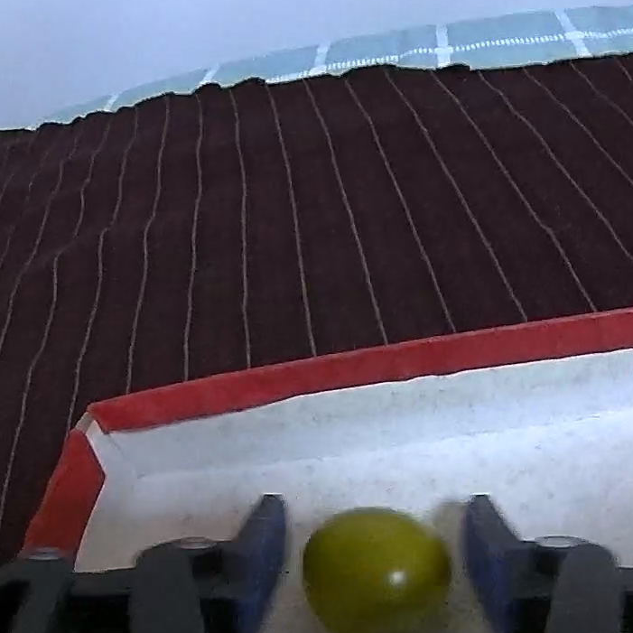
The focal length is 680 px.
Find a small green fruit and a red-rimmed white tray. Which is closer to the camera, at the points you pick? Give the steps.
Small green fruit: pixel (377, 586), depth ≈ 13.7 cm
Red-rimmed white tray: pixel (474, 349), depth ≈ 17.7 cm
Comparison: 13.7 < 17.7
Answer: small green fruit
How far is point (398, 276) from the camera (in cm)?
25.7
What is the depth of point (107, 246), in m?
0.319
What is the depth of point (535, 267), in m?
0.245
